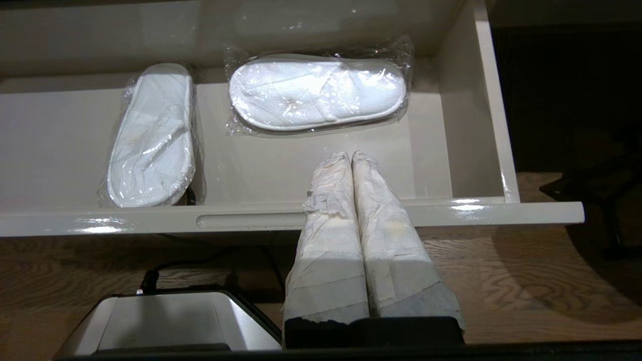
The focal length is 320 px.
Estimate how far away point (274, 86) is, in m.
0.510
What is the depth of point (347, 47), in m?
0.516
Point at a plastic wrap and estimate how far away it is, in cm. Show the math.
Pixel: (304, 92)
Opposite edges: (229, 91), (409, 82)
Size in the image = √((409 - 229)² + (91 - 82)²) = 180 px
True size ≈ 28.7 cm
Depth = focal length × true size / size in the image = 320 × 28.7 / 180 = 51.0 cm
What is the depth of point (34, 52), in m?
0.505
